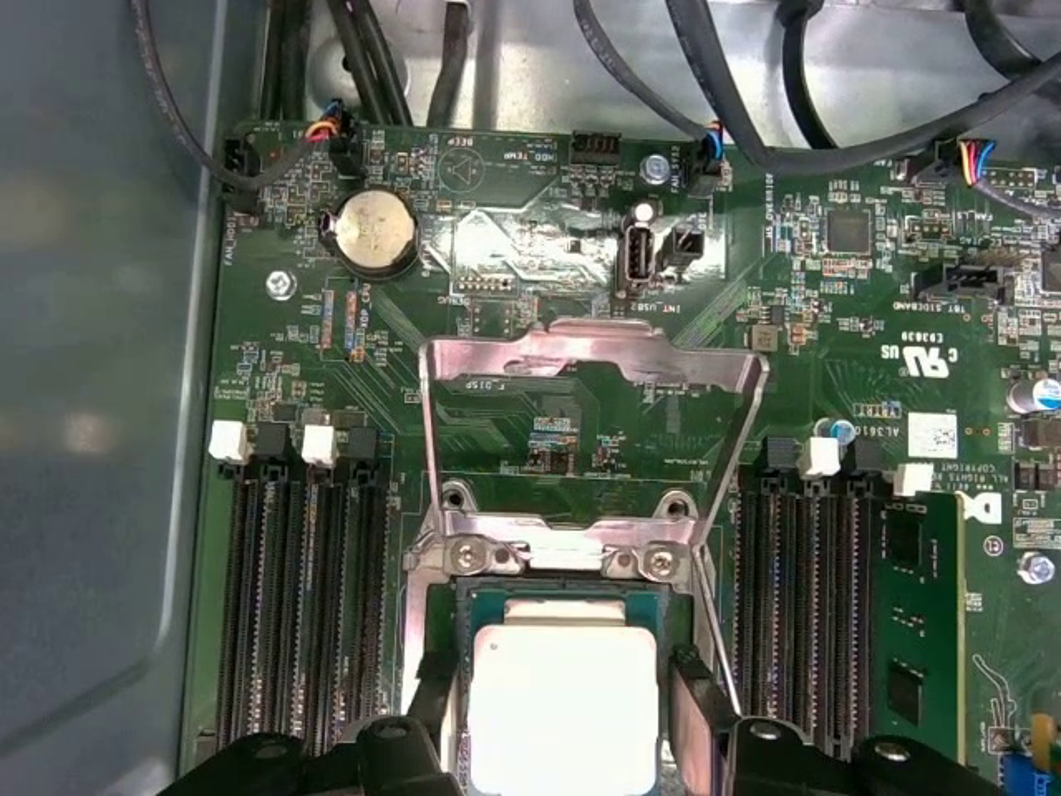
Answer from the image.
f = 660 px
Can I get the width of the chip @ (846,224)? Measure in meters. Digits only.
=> 0.011
